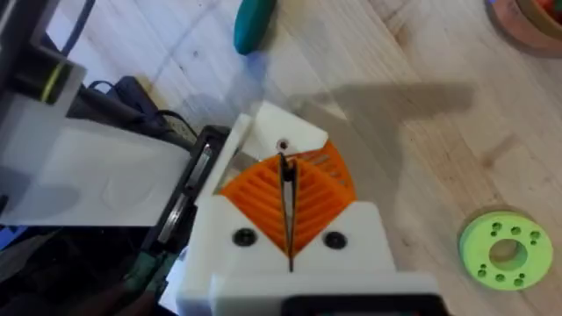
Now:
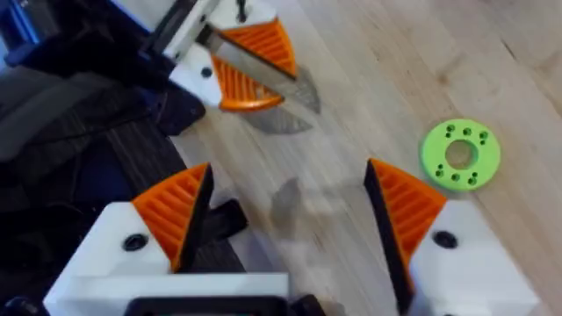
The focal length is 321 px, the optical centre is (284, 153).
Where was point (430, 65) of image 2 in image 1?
[474, 147]
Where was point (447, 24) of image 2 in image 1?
[496, 99]
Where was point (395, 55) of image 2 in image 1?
[433, 135]
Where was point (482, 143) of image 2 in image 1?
[532, 243]
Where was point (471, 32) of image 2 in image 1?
[526, 109]
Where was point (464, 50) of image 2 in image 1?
[516, 131]
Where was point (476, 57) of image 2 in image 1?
[529, 139]
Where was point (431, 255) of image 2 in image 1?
on the gripper
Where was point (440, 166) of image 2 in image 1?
[483, 266]
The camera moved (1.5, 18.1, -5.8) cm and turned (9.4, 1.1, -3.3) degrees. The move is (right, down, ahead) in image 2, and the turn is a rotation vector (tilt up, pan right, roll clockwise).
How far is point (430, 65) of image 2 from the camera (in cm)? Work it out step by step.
Same point in image 1: (474, 147)
Lens distortion: small
Without the rotation = (474, 147) rotated by (-9.4, -1.1, 3.3) degrees = (467, 211)
Shift in y = 211 - 65 = 146 px
Pixels from centre = 211 - 153 = 58 px
Depth = (focal length · move down - pixels from centre · move ahead) / shift = (321 · 18.1 - 58 · (-5.8)) / 146 = (5810.1 - (-336.4)) / 146 = 6146.5 / 146 = 42.1 cm
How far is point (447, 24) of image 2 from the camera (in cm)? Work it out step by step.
Same point in image 1: (496, 99)
Lens distortion: small
Without the rotation = (496, 99) rotated by (-9.4, -1.1, 3.3) degrees = (486, 164)
Shift in y = 164 - 24 = 140 px
Pixels from centre = 164 - 153 = 11 px
Depth = (focal length · move down - pixels from centre · move ahead) / shift = (321 · 18.1 - 11 · (-5.8)) / 140 = (5810.1 - (-63.8)) / 140 = 5873.9 / 140 = 42.0 cm
